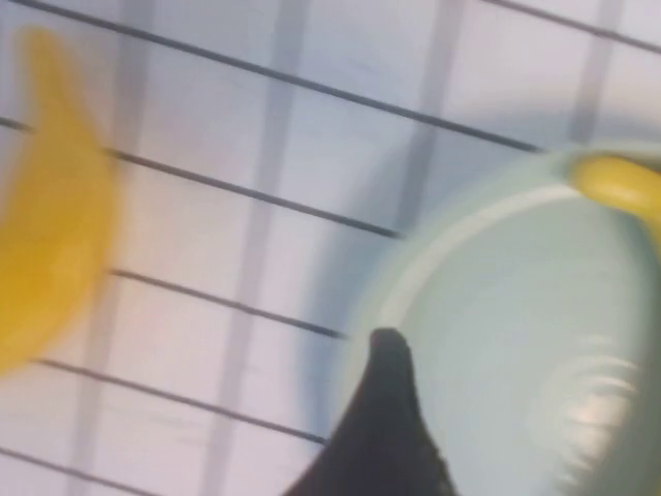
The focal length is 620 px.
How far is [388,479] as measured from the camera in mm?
67

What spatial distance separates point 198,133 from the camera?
21.8 centimetres

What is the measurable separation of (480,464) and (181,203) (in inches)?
5.74

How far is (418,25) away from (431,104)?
0.026 m

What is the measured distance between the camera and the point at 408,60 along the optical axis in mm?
212

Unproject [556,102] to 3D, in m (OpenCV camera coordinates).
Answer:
(0.077, -0.054, 0.213)

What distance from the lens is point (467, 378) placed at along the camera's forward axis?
22.8 centimetres

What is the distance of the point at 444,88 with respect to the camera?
213 millimetres

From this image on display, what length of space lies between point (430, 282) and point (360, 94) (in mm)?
69

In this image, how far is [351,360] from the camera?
0.225 metres

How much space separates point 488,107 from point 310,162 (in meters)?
0.063

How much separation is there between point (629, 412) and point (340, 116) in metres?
0.146

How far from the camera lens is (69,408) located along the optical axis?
0.239 meters

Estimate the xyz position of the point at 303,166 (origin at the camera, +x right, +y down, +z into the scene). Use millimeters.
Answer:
(-9, -33, 219)

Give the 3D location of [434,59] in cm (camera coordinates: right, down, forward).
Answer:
(3.6, -6.8, 21.1)

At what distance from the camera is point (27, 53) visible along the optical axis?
0.729ft

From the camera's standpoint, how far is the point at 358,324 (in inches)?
8.79

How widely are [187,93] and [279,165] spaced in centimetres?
4.0
